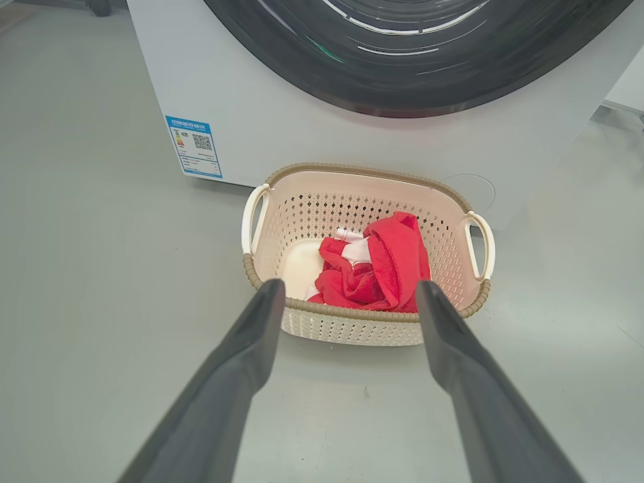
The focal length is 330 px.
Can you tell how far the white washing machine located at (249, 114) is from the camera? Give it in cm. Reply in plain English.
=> The camera is separated from the white washing machine located at (249, 114) by 45.3 cm.
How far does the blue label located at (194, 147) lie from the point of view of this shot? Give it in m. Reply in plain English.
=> Measured from the camera, the blue label located at (194, 147) is 0.522 m away.
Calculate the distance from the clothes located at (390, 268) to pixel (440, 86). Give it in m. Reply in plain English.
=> The real-world distance between the clothes located at (390, 268) and pixel (440, 86) is approximately 0.203 m.
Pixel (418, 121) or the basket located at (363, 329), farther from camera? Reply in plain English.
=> When pixel (418, 121) and the basket located at (363, 329) are compared by camera distance, the farther is pixel (418, 121).
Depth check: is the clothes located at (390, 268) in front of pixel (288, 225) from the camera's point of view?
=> yes
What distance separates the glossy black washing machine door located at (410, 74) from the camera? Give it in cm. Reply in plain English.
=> The glossy black washing machine door located at (410, 74) has a depth from the camera of 34.0 cm.
